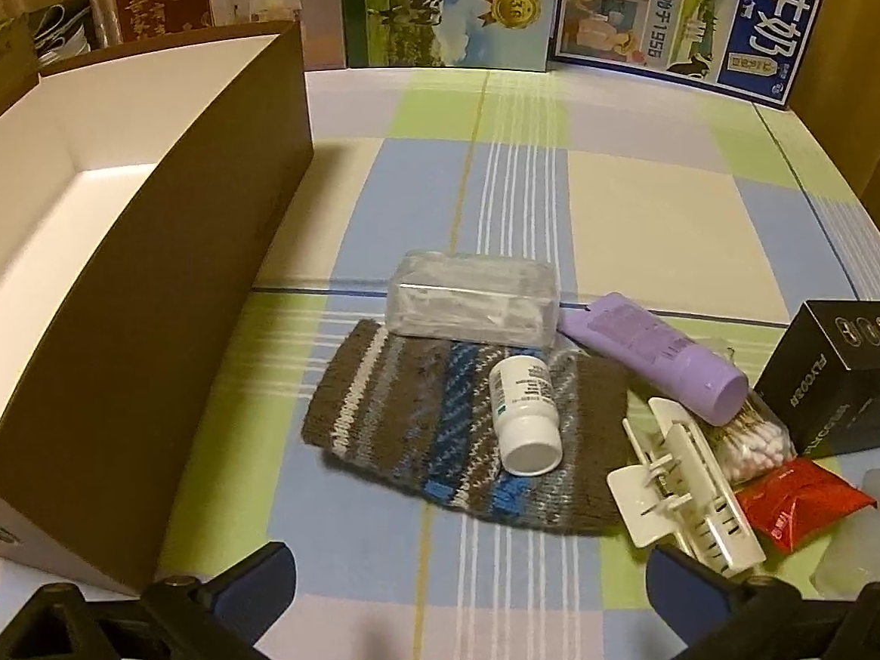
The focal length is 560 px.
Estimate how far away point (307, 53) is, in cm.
46.6
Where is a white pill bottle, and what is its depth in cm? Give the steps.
Position in the image: (524, 416)
Endpoints: (519, 355), (532, 476)
Apparent size = √((532 − 519)² + (476 − 355)²) = 122 px
Actual size ≈ 5.2 cm
Depth = focal length × actual size / apparent size = 560 × 5.2 / 122 = 23.9 cm
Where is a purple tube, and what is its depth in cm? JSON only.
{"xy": [651, 355], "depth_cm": 25.9}
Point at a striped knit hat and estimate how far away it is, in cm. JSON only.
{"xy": [426, 430], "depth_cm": 23.7}
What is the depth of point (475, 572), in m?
0.229
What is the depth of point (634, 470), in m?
0.229
